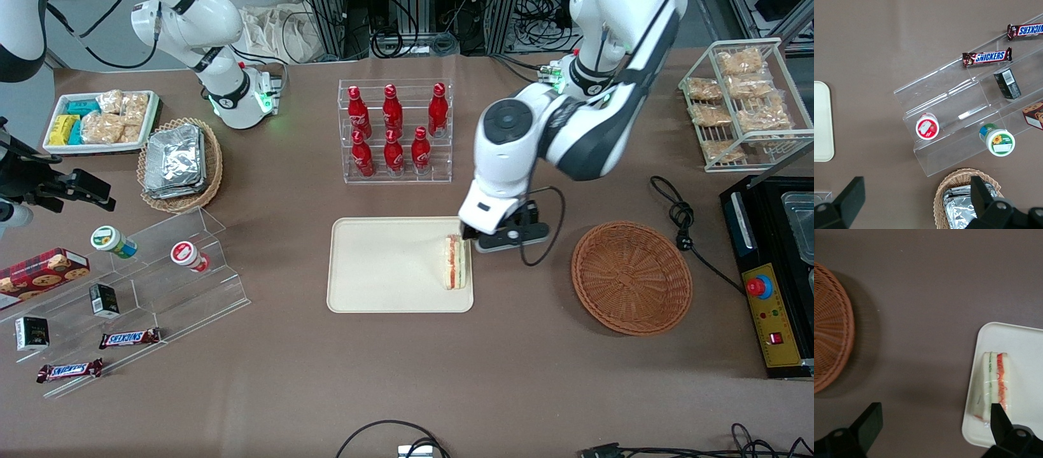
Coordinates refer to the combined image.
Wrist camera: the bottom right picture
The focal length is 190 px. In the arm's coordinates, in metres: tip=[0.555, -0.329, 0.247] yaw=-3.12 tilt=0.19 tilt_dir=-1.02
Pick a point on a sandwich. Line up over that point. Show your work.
Sandwich: pixel (995, 384)
Going straight down, the gripper lands at: (956, 369)
Error right in the image ≈ 0.076 m
Error up in the image ≈ -0.022 m
Image right, in the arm's axes = (cos(yaw), sin(yaw)) = (cos(-3.12), sin(-3.12)) = (-1.000, -0.022)
Image up, in the arm's axes = (-sin(yaw), cos(yaw)) = (0.022, -1.000)
Move = error right · image right + error up · image up = 0.076 · (-1.000, -0.022) + (-0.022) · (0.022, -1.000) = (-0.076, 0.020) m
Goal = tip + move = (0.555, -0.329) + (-0.076, 0.020) = (0.479, -0.309) m
Distance to move = √((-0.076)² + 0.020²) = 0.079 m
Lined up to begin with (within 0.02 m)? 0.079 ≥ 0.02, so no
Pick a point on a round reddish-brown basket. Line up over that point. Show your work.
Round reddish-brown basket: pixel (819, 332)
Going straight down, the gripper lands at: (956, 369)
Error right in the image ≈ -0.303 m
Error up in the image ≈ 0.087 m
Image right, in the arm's axes = (cos(yaw), sin(yaw)) = (cos(-3.12), sin(-3.12)) = (-1.000, -0.022)
Image up, in the arm's axes = (-sin(yaw), cos(yaw)) = (0.022, -1.000)
Move = error right · image right + error up · image up = -0.303 · (-1.000, -0.022) + 0.087 · (0.022, -1.000) = (0.305, -0.080) m
Goal = tip + move = (0.555, -0.329) + (0.305, -0.080) = (0.860, -0.409) m
Distance to move = √(0.305² + (-0.080)²) = 0.315 m
Lined up to begin with (within 0.02 m)? 0.315 ≥ 0.02, so no
